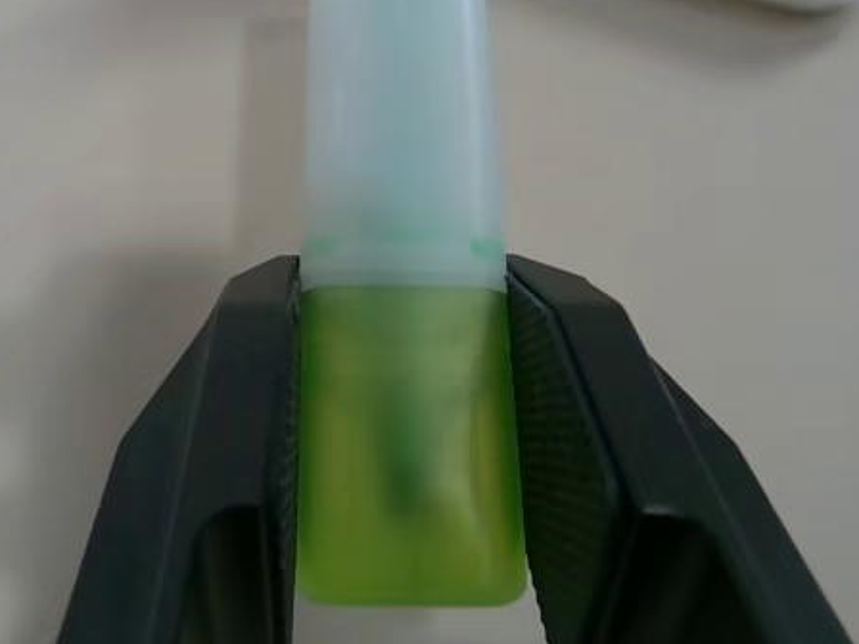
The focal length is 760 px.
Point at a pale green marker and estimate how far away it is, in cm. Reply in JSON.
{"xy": [409, 443], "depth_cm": 8.3}
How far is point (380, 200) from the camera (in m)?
0.09
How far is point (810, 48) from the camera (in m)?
0.16
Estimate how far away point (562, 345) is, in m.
0.07
